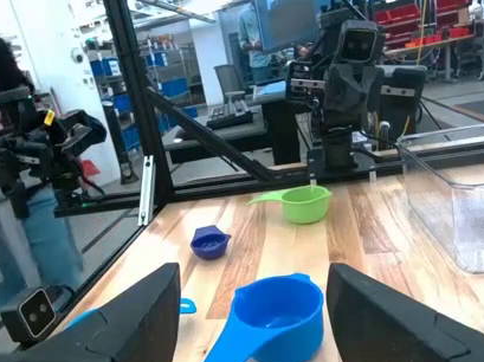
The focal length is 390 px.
> how much sideways and how much vertical for the gripper to target the blue measuring cup at (271, 333)
(Unit: meters) Digits only. Use signs: + is right and up.
[0.025, -0.126]
> From what the wrist cam shows, up or down to be dead-on the dark blue handle at (243, 338)?
down
> How far does the hand need to go straight ahead to be even with the blue measuring cup at (271, 333)? (Unit: meters) Digits only.
0.140
> How far forward must the end effector still travel before its fingertips draw level with the dark blue handle at (243, 338)? (Unit: meters) Digits only.
0.140
